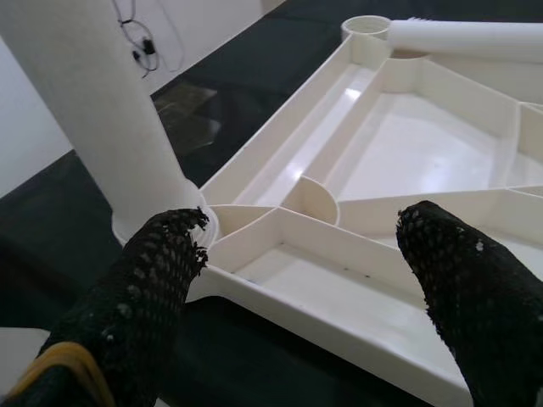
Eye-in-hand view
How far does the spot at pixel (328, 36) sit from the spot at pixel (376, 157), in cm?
28.4 centimeters
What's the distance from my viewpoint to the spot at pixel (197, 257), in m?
0.095 meters
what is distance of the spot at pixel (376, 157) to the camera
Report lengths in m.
0.284 meters
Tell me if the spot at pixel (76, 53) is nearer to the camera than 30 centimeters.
yes
